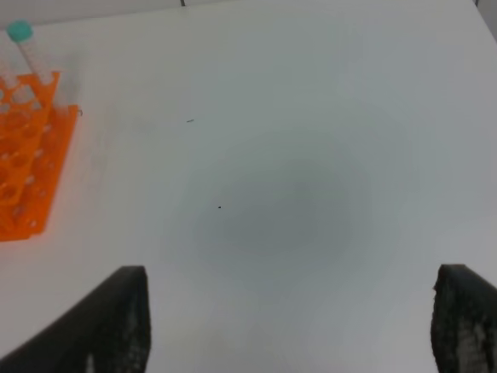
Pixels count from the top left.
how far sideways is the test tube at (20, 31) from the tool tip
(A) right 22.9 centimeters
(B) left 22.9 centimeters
(B) left 22.9 centimeters
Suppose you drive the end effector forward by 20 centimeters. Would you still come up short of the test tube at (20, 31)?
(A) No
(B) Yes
(B) Yes
